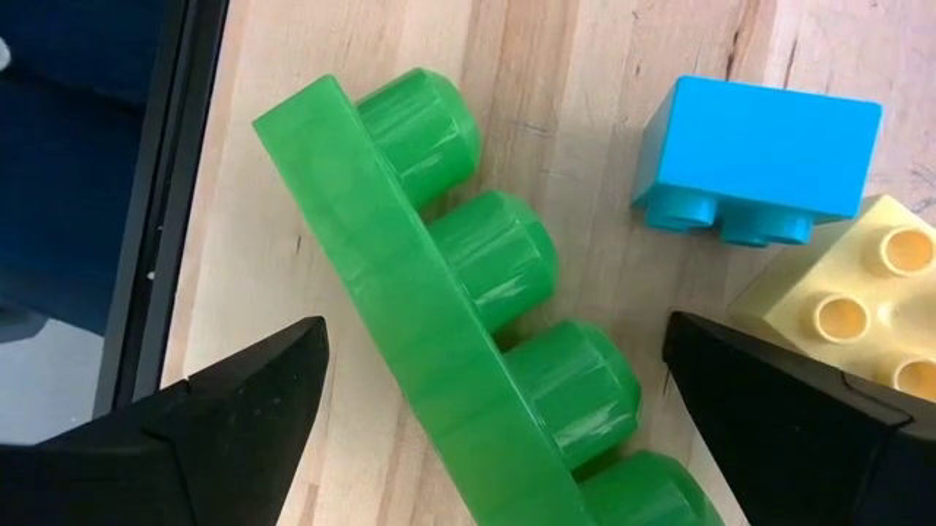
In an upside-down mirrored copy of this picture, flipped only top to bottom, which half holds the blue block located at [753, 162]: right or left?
right
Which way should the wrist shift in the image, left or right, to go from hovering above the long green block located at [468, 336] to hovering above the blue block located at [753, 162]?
right
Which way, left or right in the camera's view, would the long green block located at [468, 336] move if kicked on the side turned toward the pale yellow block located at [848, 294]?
left
